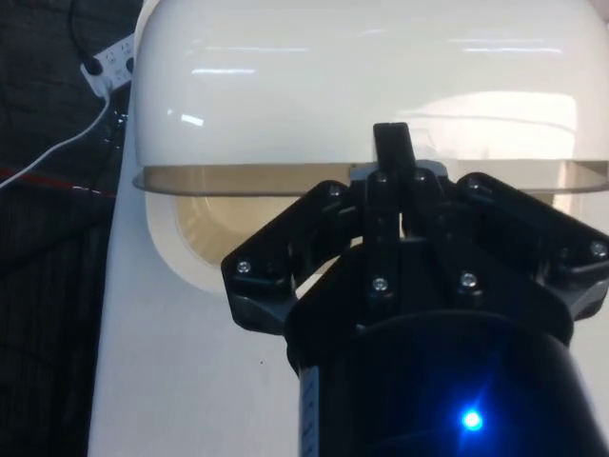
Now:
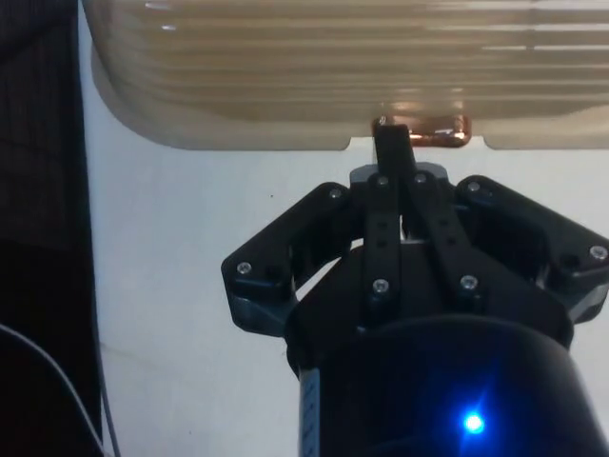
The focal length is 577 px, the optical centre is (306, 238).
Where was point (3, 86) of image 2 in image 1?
[7, 298]
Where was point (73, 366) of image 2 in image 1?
out of view
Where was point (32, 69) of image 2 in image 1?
[38, 283]
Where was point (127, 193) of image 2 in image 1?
[132, 362]
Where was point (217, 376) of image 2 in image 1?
out of view
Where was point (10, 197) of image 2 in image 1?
out of view
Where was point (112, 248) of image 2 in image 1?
[110, 419]
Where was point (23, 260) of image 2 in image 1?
out of view
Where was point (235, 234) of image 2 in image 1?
[227, 401]
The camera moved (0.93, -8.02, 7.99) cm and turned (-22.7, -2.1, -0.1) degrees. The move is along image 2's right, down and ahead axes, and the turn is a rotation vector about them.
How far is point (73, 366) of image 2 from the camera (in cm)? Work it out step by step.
Same point in image 1: out of view, so can't triangulate
Depth ≈ 147.3 cm
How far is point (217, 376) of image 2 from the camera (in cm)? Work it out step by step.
Same point in image 1: out of view, so can't triangulate
Depth ≈ 73.4 cm
